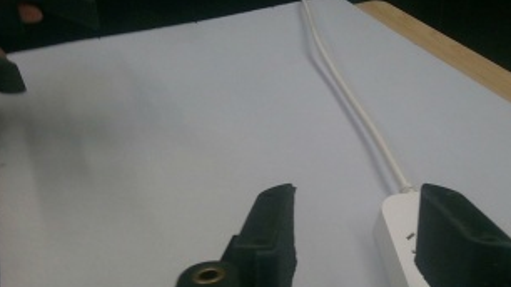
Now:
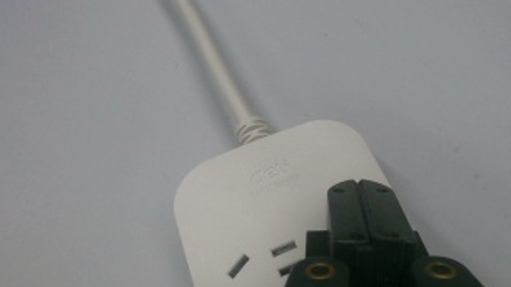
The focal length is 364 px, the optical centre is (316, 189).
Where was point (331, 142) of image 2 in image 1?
hidden
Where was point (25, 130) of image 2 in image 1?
[279, 166]
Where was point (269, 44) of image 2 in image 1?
[405, 154]
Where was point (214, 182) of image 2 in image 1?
[396, 202]
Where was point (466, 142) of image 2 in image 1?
[507, 222]
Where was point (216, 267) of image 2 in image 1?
[398, 233]
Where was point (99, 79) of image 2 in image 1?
[316, 151]
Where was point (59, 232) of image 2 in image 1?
[297, 215]
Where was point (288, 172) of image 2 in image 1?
hidden
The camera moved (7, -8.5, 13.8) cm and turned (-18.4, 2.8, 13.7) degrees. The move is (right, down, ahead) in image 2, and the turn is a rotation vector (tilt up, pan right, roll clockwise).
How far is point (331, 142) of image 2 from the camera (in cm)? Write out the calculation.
In image 1: hidden, so can't triangulate
Depth by eye ≈ 12.4 cm
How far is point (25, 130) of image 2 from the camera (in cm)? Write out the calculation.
In image 1: (279, 166)
Lens distortion: small
Without the rotation = (279, 166) rotated by (18.4, -2.8, -13.7) degrees = (238, 55)
Parallax in x = 238 - 25 = 213 px
Pixels from centre = 238 - 316 = -78 px
Depth = (focal length × move right - pixels from centre × move ahead) / parallax = (364 × 7 - (-78) × 13.8) / 213 = (2548 - (-1076.4)) / 213 = 3624.4 / 213 = 17.0 cm
